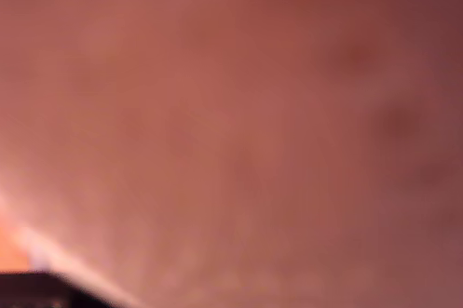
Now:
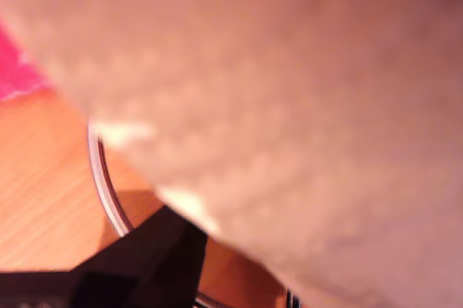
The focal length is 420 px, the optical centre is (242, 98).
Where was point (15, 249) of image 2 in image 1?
out of view
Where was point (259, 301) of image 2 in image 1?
out of view
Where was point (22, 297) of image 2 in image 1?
on the gripper
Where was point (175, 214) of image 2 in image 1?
on the gripper
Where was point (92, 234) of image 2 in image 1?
out of view
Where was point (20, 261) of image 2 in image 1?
out of view
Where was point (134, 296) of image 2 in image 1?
on the gripper
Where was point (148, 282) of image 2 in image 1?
on the gripper
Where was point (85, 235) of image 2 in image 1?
out of view
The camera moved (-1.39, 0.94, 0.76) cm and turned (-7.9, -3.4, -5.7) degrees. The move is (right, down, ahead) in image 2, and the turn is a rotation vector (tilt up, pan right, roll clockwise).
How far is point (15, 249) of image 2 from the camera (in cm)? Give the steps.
Match in image 1: out of view, so can't triangulate
Depth ~ 13.4 cm
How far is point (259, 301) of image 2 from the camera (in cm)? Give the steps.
Match in image 1: out of view, so can't triangulate
Depth ~ 13.0 cm
